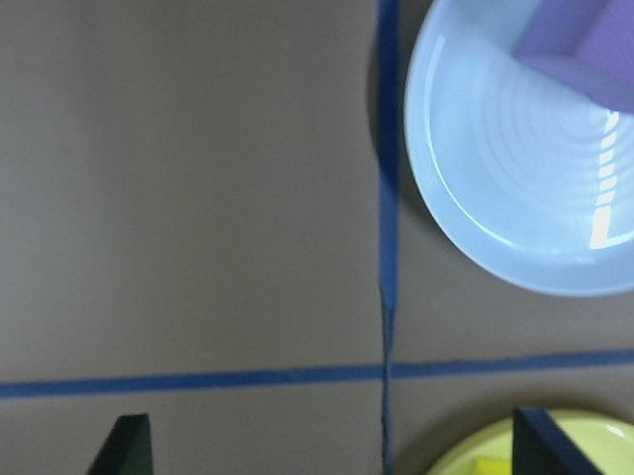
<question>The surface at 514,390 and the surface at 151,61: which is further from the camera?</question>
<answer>It's the surface at 514,390.</answer>
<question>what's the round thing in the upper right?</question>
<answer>A light blue plate.</answer>
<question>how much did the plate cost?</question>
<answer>Can't tell from a photo.</answer>
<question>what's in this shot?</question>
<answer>A grey surface divided by blue tape lines, with a light blue plate holding something purple at the upper right, part of a yellow-green dish at the bottom right, and dark gripper tips at the bottom edge.</answer>
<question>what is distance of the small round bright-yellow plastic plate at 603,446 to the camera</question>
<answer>Estimated at 35.6 cm.</answer>
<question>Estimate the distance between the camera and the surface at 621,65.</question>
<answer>The surface at 621,65 sits about 22.7 cm away.</answer>
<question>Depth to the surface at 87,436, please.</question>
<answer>The depth is 33.9 cm.</answer>
